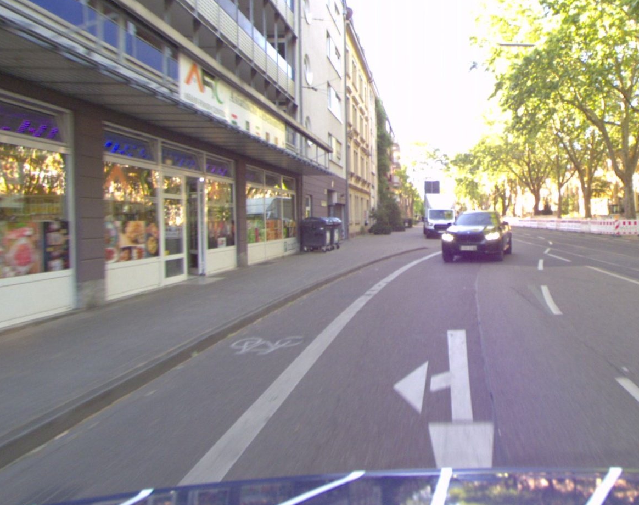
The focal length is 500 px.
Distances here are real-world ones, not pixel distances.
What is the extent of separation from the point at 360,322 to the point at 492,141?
6346cm

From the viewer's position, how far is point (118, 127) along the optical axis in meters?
9.45

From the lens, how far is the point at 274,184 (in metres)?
18.7

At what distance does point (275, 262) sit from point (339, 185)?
12940 mm

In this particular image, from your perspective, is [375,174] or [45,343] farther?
[375,174]

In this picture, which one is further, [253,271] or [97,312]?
[253,271]

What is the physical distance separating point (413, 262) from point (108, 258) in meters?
10.6

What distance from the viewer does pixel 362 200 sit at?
39.4m

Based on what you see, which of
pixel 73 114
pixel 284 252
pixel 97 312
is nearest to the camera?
pixel 73 114

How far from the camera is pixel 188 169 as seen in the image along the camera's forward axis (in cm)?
1406

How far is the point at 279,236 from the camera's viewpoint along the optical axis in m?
18.6

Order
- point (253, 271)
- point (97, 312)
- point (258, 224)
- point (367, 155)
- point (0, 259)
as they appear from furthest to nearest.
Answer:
point (367, 155), point (258, 224), point (253, 271), point (97, 312), point (0, 259)

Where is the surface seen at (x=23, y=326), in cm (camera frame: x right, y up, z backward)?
(-363, -92, -781)

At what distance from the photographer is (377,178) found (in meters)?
50.5

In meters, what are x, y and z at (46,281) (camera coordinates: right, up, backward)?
(-3.55, -0.35, -8.19)

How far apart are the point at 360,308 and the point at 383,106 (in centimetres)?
4712

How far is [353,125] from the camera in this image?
3476cm

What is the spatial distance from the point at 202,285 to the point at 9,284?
5012mm

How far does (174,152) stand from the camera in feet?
39.9

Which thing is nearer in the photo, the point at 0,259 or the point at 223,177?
the point at 0,259

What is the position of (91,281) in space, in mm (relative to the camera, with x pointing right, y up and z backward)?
(-3281, -404, -8904)

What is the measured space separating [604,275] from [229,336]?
32.1 feet

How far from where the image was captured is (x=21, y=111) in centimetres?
766
